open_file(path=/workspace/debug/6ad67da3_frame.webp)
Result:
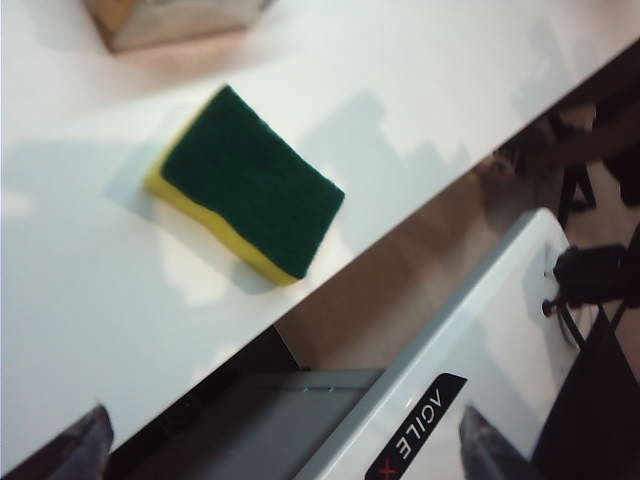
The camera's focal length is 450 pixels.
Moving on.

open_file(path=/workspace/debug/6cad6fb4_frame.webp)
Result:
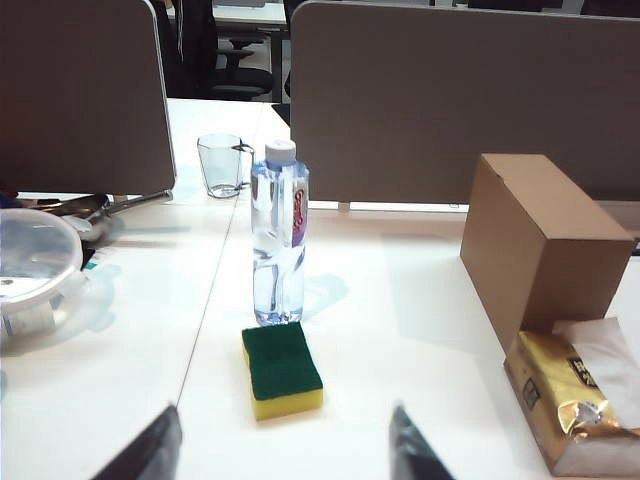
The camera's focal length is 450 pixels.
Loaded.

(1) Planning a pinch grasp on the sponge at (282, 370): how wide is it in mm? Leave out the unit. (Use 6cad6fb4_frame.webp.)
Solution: 66
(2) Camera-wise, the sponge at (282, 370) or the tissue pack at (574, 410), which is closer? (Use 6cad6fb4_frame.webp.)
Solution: tissue pack
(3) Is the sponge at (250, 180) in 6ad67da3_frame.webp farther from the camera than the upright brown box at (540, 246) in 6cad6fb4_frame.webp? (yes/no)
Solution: No
